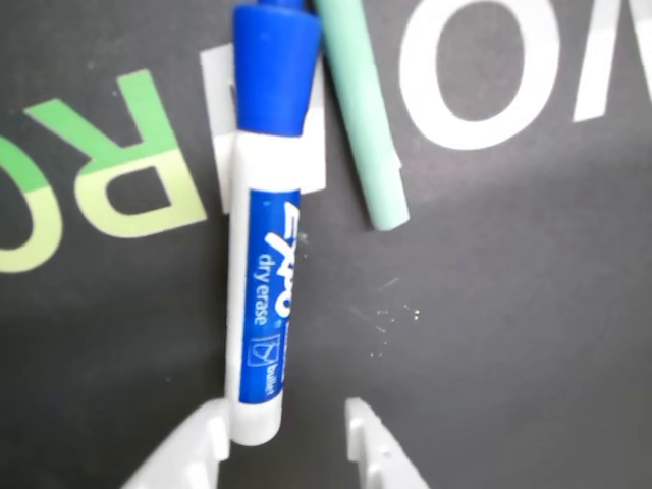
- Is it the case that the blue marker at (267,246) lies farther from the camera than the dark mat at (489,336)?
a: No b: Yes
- a
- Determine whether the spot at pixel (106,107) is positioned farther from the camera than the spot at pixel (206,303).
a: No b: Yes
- a
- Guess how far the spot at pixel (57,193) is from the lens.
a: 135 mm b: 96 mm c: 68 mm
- b
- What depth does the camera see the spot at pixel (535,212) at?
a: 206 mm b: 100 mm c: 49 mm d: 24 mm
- b
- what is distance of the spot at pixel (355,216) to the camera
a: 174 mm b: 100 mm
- b
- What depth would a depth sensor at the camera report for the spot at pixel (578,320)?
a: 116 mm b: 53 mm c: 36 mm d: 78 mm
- a
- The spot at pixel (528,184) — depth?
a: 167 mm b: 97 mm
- b
